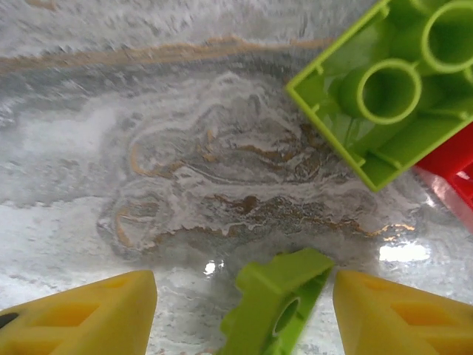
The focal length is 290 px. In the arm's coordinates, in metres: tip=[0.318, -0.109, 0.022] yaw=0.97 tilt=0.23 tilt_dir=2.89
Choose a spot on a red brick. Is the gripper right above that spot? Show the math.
Red brick: at (451, 166)
Going straight down, the gripper lands at: (244, 287)
Offset right in the image ≈ 0.052 m
Offset up in the image ≈ 0.041 m
Image right, in the arm's axes = (cos(yaw), sin(yaw)) = (cos(0.97), sin(0.97)) = (0.565, 0.825)
Image up, in the arm's axes = (-sin(yaw), cos(yaw)) = (-0.825, 0.565)
Move = offset right × image right + offset up × image up = 0.052 × (0.565, 0.825) + 0.041 × (-0.825, 0.565) = (-0.004, 0.066) m
New position = tip + move = (0.318, -0.109) + (-0.004, 0.066) = (0.314, -0.043) m
Length of the move = √((-0.004)² + 0.066²) = 0.066 m
Lined up (within 0.02 m)? 0.066 ≥ 0.02, so no
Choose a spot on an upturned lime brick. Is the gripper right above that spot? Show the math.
Upturned lime brick: at (384, 96)
Going straight down, the gripper lands at: (244, 287)
Offset right in the image ≈ 0.034 m
Offset up in the image ≈ 0.058 m
Image right, in the arm's axes = (cos(yaw), sin(yaw)) = (cos(0.97), sin(0.97)) = (0.565, 0.825)
Image up, in the arm's axes = (-sin(yaw), cos(yaw)) = (-0.825, 0.565)
Move = offset right × image right + offset up × image up = 0.034 × (0.565, 0.825) + 0.058 × (-0.825, 0.565) = (-0.029, 0.061) m
New position = tip + move = (0.318, -0.109) + (-0.029, 0.061) = (0.289, -0.048) m
Length of the move = √((-0.029)² + 0.061²) = 0.068 m
Lined up (within 0.02 m)? 0.068 ≥ 0.02, so no
